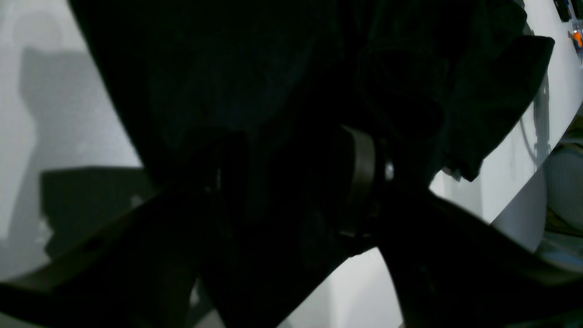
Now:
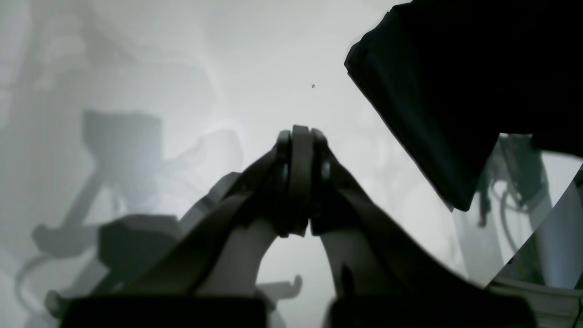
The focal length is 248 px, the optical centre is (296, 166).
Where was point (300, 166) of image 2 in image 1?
moved
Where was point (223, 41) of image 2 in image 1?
out of view
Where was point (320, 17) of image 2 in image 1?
out of view
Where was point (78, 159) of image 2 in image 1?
out of view
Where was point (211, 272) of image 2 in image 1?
on the gripper
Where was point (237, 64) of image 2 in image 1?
out of view
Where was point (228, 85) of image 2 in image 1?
out of view
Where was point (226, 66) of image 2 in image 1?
out of view
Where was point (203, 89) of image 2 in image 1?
out of view
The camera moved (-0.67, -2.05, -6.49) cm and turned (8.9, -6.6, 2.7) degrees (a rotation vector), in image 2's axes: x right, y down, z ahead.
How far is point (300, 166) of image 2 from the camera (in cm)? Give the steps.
Match in image 1: it moved, so can't triangulate
Estimated depth ≈ 10.2 cm
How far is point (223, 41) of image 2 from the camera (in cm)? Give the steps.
Match in image 1: out of view, so can't triangulate
Estimated depth ≈ 21.6 cm
